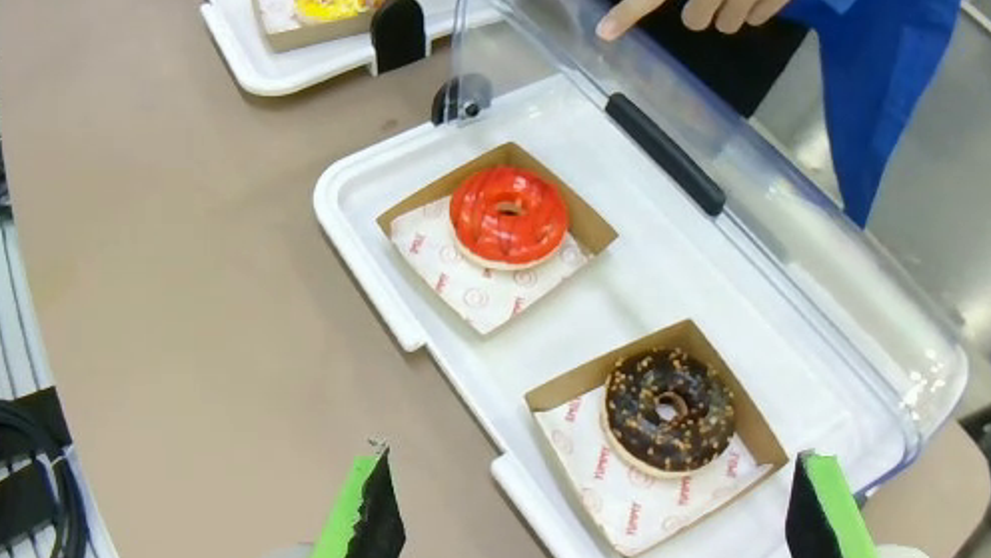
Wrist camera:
[INFO] object width the red donut at 508,215 (centimeters): 9.0
[INFO] range to the chocolate donut at 654,381 (centimeters): 49.5
[INFO] camera-to-red donut at 508,215 distance (centimeters): 55.4
